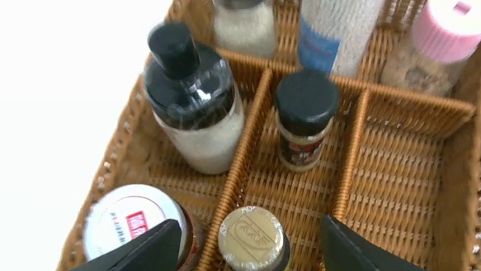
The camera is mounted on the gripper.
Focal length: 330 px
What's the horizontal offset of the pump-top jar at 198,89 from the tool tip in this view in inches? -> left 1.3
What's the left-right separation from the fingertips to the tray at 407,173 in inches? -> right 5.5
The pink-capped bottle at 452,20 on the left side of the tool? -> no
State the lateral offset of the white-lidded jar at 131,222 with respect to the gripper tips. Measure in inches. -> left 2.9
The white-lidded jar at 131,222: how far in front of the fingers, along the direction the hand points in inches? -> 1.1
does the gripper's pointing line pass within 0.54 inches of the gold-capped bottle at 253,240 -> no
